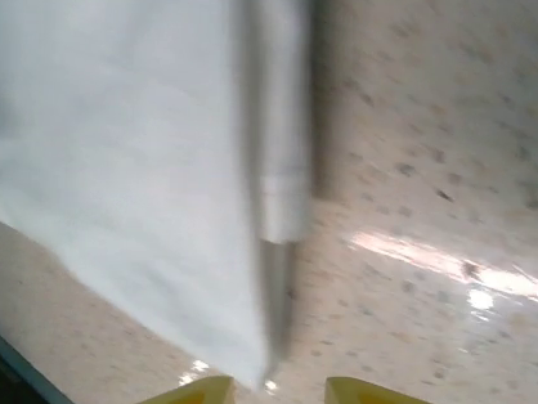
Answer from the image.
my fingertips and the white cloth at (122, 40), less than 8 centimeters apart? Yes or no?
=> no
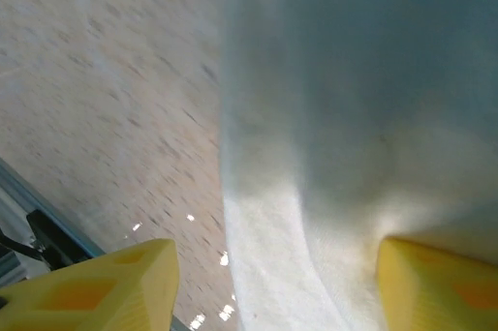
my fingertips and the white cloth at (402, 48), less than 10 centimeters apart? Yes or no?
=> yes
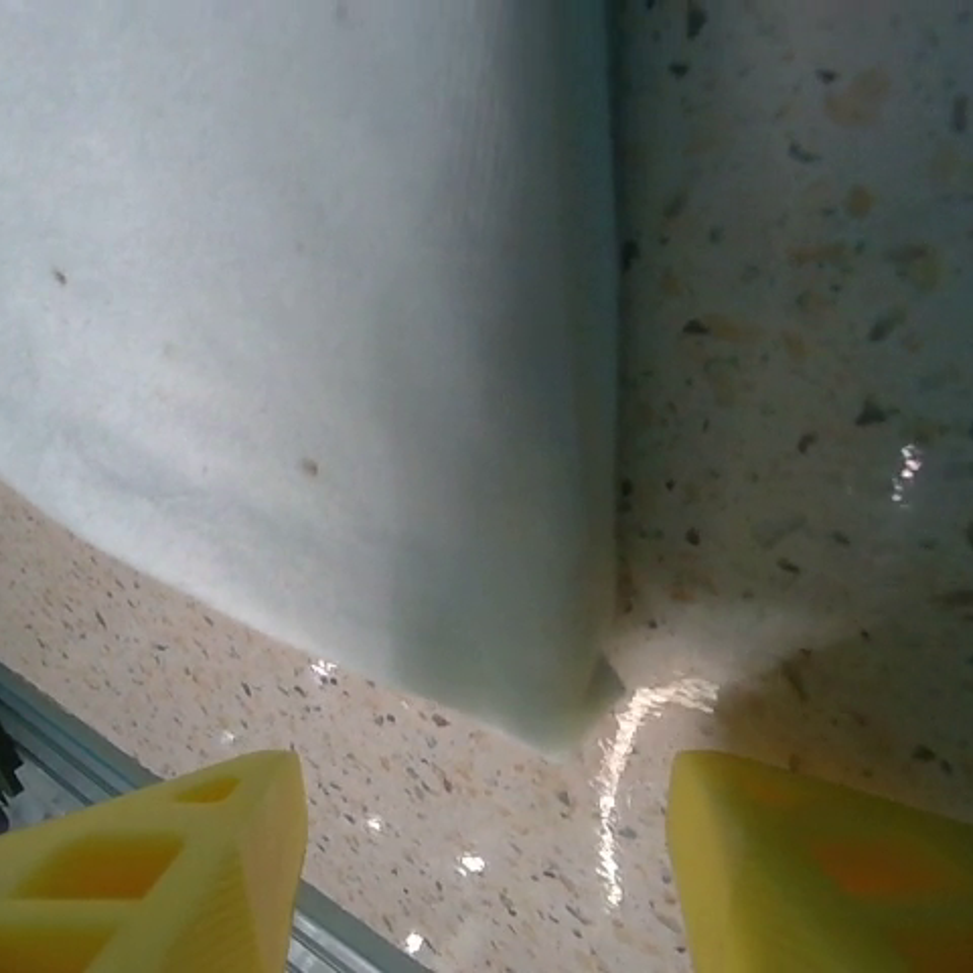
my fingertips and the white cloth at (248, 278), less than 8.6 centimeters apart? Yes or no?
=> yes
